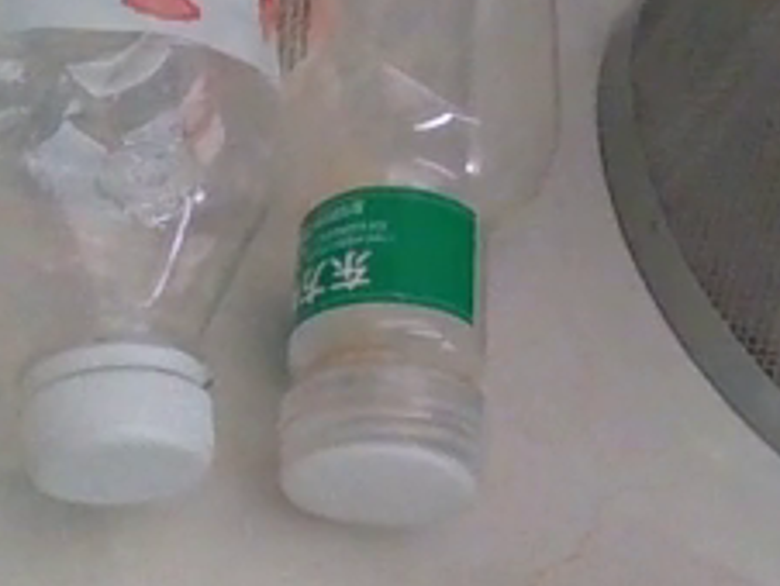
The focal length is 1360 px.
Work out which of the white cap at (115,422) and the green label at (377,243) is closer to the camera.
the white cap
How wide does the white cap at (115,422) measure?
about 31 mm
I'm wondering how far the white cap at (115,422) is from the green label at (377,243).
about 68 mm
